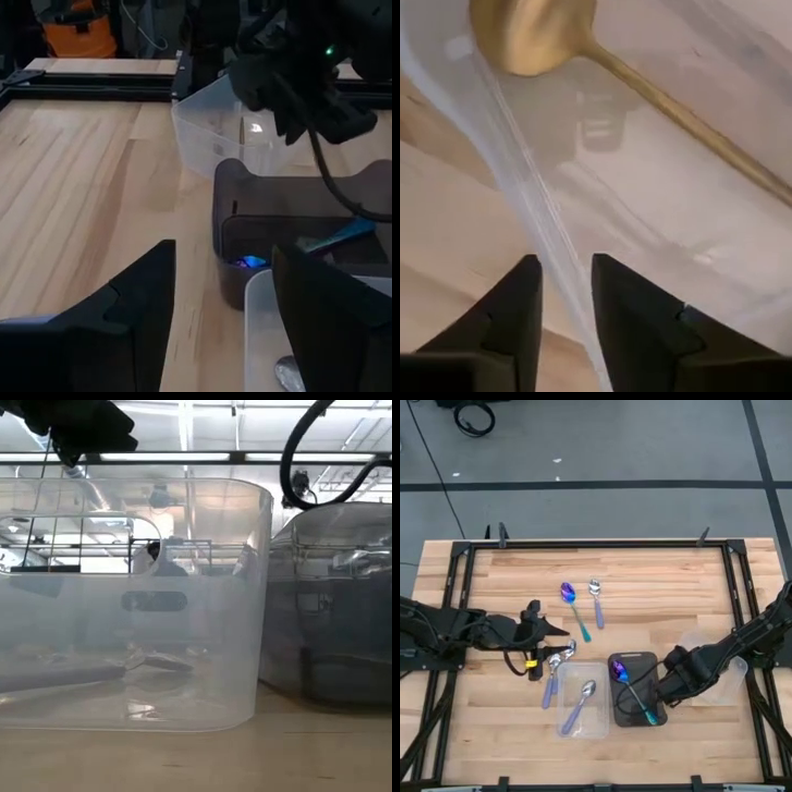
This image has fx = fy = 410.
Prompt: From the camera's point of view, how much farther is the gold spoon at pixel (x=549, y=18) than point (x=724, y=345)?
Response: 5.6 centimeters

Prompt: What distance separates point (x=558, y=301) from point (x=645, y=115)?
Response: 7.9 centimeters

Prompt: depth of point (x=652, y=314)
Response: 7.6 centimeters

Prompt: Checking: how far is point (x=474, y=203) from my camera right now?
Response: 13.8 centimeters

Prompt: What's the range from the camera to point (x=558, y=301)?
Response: 16.3 centimeters

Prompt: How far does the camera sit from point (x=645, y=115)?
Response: 14.2 centimeters

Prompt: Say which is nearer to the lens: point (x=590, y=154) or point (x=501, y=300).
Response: point (x=501, y=300)

